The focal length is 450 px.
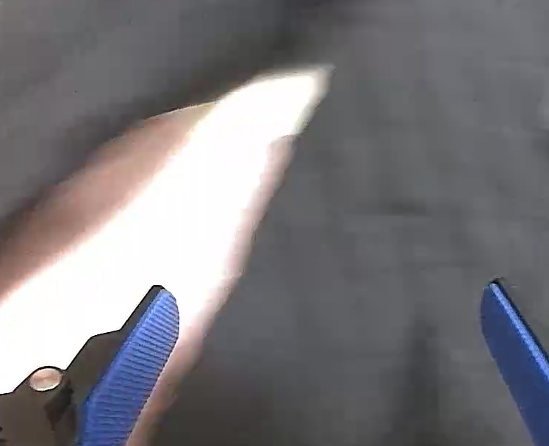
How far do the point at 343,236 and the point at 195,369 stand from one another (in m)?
0.08

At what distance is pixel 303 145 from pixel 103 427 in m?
0.13

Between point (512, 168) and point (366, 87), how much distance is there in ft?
0.23

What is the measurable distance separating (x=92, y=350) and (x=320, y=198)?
0.11m

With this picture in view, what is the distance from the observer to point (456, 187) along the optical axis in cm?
16.5

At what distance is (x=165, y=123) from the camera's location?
0.18 meters

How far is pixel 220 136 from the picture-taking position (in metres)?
0.18

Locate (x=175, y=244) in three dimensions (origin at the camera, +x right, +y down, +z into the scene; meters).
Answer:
(-0.039, 0.009, 0.173)

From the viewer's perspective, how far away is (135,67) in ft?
0.57

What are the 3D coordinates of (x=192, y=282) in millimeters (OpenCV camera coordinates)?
(-32, 23, 170)

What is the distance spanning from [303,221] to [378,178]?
0.109ft

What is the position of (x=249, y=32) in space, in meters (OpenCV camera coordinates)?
(-0.012, -0.081, 0.181)

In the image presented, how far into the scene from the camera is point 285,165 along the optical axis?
17.7cm

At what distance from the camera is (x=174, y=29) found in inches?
6.96

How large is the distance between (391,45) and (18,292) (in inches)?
7.68

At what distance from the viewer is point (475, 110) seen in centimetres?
16.9

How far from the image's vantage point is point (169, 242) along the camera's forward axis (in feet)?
0.57

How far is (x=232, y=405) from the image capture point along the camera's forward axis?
0.514 ft
